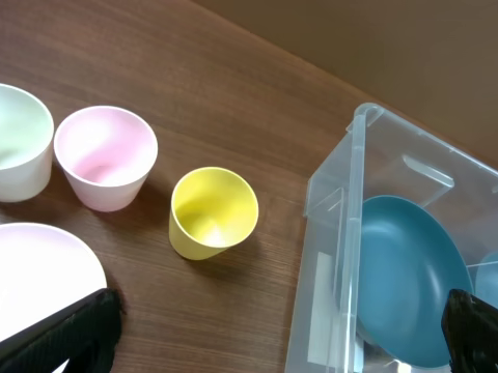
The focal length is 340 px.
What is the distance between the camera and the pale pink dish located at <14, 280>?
Around 27.1 centimeters.
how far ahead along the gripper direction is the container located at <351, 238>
Around 16.2 centimeters forward.
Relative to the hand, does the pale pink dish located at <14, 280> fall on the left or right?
Left.
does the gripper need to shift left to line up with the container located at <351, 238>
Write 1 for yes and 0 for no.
0
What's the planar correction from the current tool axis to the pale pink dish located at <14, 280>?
The gripper should go 22.0 centimeters left and 11.5 centimeters down.
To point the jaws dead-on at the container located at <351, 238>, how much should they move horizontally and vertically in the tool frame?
In gripper coordinates, pointing the fingers straight at the container located at <351, 238> calls for a shift of 5.6 centimeters right and 8.9 centimeters down.
